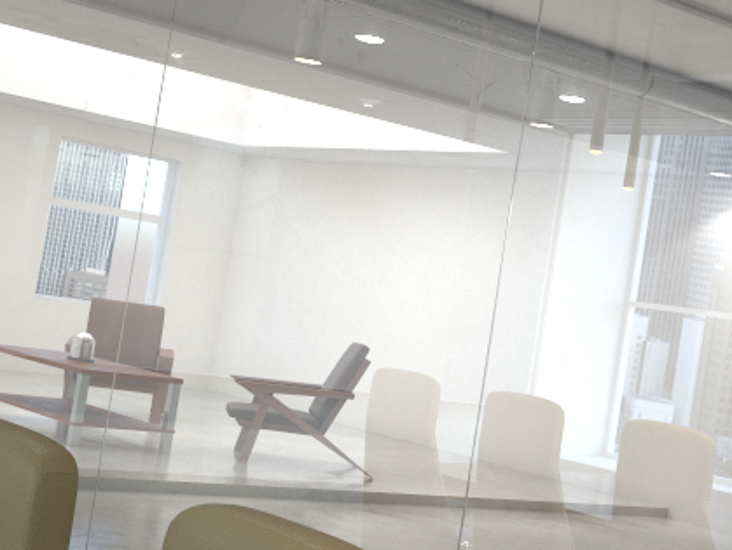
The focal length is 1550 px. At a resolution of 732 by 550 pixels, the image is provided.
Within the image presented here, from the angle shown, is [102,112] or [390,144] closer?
[390,144]

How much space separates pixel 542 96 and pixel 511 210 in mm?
318

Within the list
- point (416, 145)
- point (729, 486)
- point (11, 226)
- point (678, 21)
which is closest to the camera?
point (729, 486)

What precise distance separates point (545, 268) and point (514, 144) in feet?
1.25

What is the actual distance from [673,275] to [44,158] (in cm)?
349

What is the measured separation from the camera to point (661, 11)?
12.6ft

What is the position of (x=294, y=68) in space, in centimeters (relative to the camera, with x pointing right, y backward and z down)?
(-23, -511, -68)

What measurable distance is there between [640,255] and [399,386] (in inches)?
37.7

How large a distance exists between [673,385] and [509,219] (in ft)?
2.48

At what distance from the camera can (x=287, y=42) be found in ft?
16.9

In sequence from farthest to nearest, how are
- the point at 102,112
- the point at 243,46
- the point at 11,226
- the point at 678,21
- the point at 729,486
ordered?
the point at 11,226
the point at 102,112
the point at 243,46
the point at 678,21
the point at 729,486

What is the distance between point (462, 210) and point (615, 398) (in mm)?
814

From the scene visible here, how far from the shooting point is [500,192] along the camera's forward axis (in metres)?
4.23

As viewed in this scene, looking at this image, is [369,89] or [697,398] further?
[369,89]

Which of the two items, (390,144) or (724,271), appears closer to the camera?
(724,271)

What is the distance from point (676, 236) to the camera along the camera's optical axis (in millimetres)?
3706

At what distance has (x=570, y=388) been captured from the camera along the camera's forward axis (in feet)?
12.9

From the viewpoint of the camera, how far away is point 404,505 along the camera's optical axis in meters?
4.37

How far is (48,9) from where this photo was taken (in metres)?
6.64

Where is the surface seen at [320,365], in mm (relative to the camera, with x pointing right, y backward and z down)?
(-138, -4771, 278)

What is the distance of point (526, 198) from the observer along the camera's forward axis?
414cm

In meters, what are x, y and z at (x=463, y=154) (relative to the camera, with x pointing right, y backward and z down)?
(0.28, -4.37, -0.34)

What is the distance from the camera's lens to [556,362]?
398cm
